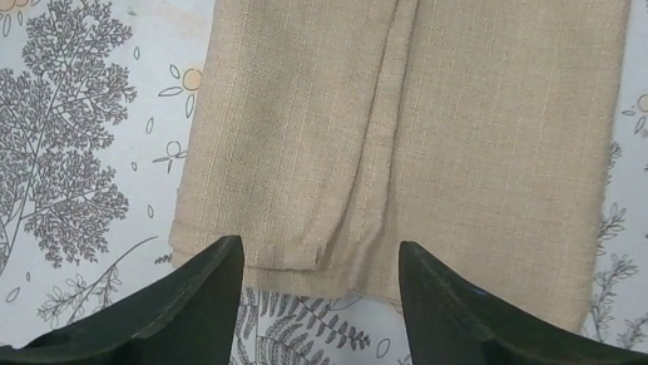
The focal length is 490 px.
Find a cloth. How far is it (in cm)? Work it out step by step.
Pixel: (412, 77)
Opposite edges: (209, 53), (613, 110)
Size in pixels = sqrt((613 - 209)^2 + (110 - 53)^2) = 408 px
True size: about 16.4 cm
Depth = focal length * true size / size in pixels = 490 * 16.4 / 408 = 19.7 cm
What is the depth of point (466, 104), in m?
0.206
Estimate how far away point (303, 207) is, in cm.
20.0
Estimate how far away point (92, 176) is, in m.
0.219
